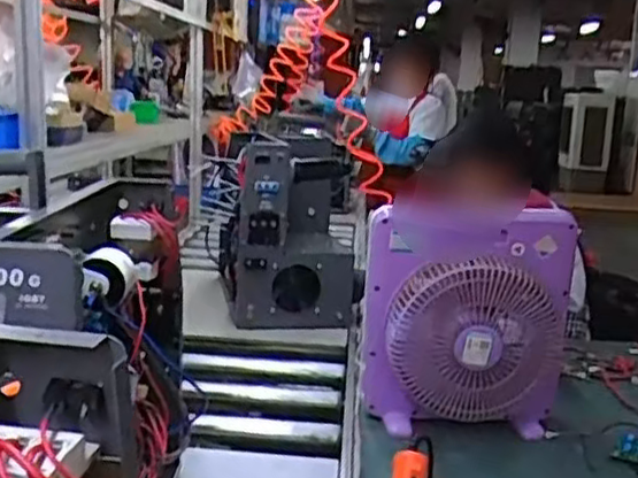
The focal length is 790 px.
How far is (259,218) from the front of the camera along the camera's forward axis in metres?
1.604

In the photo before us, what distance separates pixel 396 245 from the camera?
117.2 centimetres

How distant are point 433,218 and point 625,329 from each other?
1582mm

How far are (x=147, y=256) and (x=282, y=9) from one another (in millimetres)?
1856

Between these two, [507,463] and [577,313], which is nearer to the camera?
[507,463]

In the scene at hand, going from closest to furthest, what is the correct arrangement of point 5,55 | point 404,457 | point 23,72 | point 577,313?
point 404,457 → point 23,72 → point 5,55 → point 577,313

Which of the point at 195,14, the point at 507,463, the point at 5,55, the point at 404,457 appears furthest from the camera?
the point at 195,14

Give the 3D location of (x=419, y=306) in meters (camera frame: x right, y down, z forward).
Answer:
(0.147, 0.099, 1.167)

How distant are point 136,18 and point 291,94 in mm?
590

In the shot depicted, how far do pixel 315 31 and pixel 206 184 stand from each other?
0.602 metres

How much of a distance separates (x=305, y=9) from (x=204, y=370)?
53.63 inches

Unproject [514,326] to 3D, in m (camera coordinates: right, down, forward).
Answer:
(0.289, 0.130, 1.178)

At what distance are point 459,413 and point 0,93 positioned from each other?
46.28 inches

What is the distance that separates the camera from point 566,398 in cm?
134.9

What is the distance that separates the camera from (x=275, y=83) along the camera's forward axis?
8.938 feet

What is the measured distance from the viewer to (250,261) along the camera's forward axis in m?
1.613

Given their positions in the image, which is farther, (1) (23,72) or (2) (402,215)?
(1) (23,72)

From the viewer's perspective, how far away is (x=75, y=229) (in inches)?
35.88

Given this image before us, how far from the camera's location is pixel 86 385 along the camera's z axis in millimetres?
435

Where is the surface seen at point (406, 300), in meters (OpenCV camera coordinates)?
(0.129, 0.091, 1.175)

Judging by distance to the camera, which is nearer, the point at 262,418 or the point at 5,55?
the point at 262,418

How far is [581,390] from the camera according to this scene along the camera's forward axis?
1.386 meters

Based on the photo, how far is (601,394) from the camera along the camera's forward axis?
137.8 centimetres
